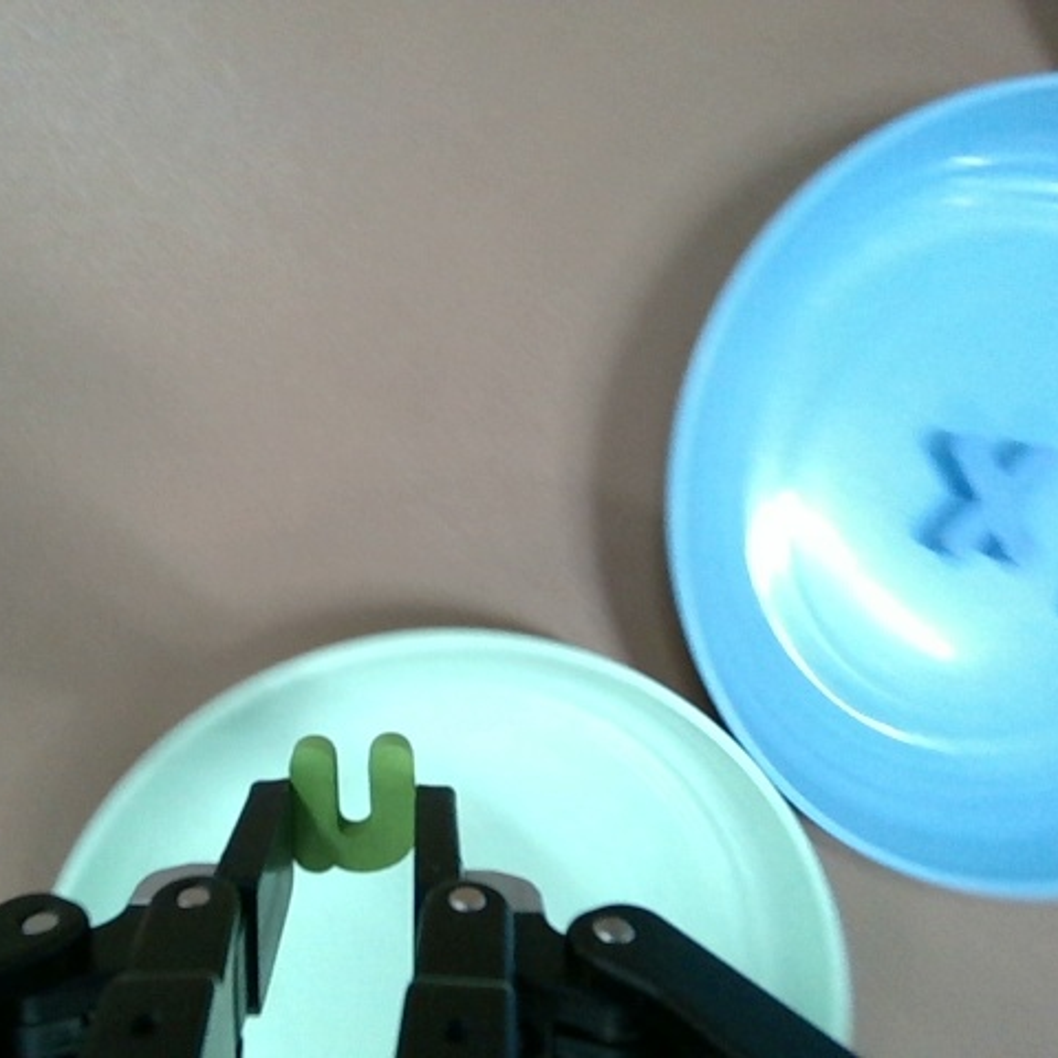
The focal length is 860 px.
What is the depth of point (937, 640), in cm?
22.2
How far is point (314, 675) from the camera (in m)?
0.193
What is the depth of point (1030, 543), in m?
0.220
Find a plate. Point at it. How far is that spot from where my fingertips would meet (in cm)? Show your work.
Where the fingertips would meet: pixel (352, 861), depth ≈ 16.4 cm
Plate: pixel (887, 472), depth ≈ 21.8 cm
Ahead = object depth - fingertip depth = 21.8 - 16.4 = 5.4 cm
Right of the fingertips ≈ 13.4 cm
Down from the fingertips ≈ -7.9 cm
Straight-line distance = √(ahead² + right² + down²) = √(5.4² + 13.4² + (-7.9)²) = 16.5 cm
